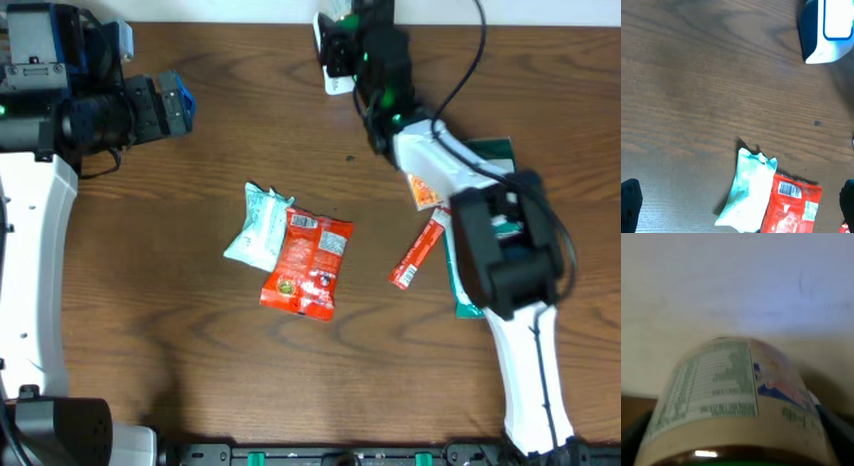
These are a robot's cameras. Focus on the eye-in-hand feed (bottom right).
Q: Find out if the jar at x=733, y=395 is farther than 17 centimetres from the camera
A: Nope
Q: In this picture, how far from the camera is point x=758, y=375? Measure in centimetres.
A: 7.7
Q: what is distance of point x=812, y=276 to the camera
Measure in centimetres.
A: 15.6
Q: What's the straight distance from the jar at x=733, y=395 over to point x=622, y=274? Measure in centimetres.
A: 18.1
